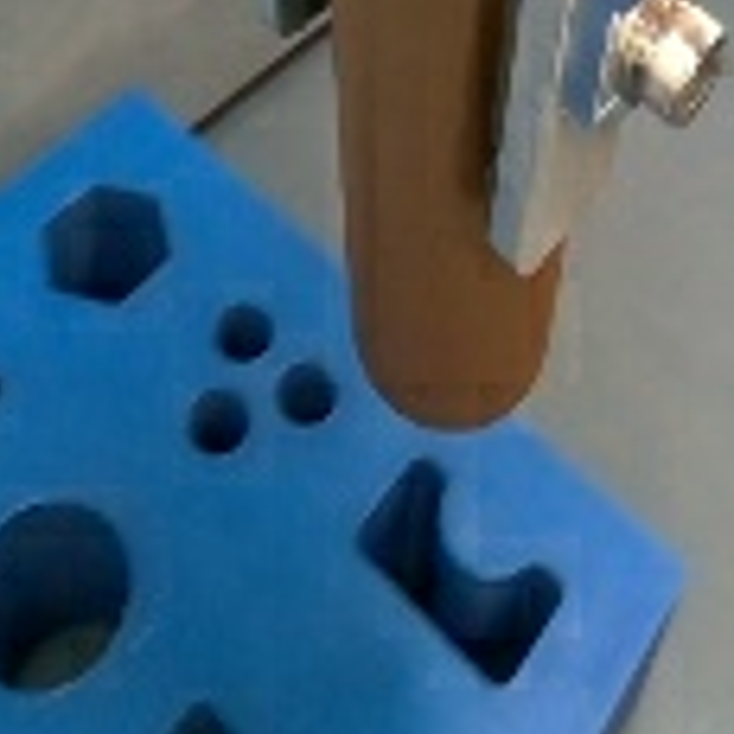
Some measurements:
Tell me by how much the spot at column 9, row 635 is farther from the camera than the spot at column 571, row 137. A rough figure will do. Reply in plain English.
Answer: Close to 158 millimeters.
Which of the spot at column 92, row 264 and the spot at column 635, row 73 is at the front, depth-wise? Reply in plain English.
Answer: The spot at column 635, row 73, by the look of it.
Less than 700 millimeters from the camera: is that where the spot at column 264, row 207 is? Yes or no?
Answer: yes
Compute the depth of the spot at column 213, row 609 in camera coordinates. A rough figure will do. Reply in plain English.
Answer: Its depth is about 260 millimeters.
